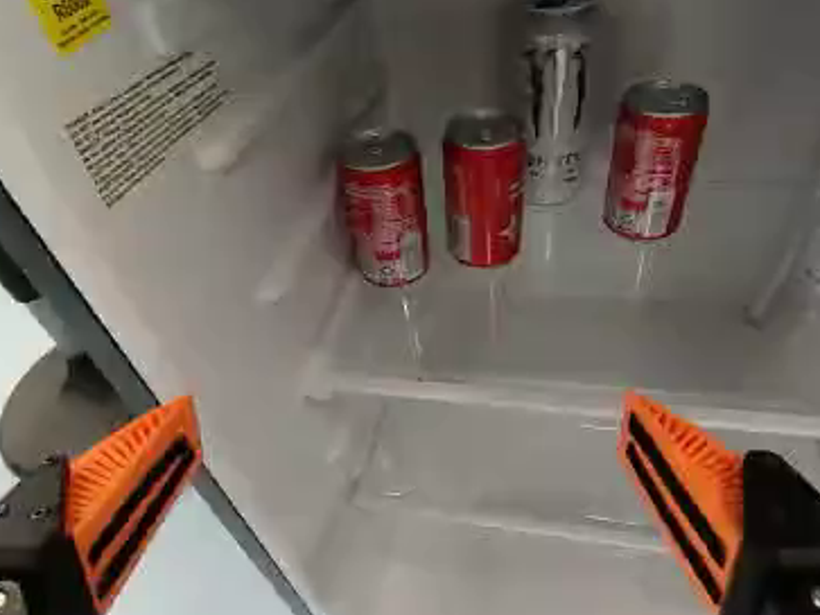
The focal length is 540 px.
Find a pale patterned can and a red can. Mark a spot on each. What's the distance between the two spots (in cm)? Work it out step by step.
Pale patterned can: at (378, 168), depth ~ 34.5 cm
Red can: at (484, 150), depth ~ 34.8 cm
Offset in the image plane ~ 6.9 cm
Depth offset = 34.8 - 34.5 = 0.3 cm
Straight-line distance = sqrt(offset in the image plane**2 + depth offset**2) = sqrt(6.9**2 + 0.3**2) = 6.9 cm
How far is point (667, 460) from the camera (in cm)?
14.7
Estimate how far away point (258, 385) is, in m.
0.303
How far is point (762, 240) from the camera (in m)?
0.501
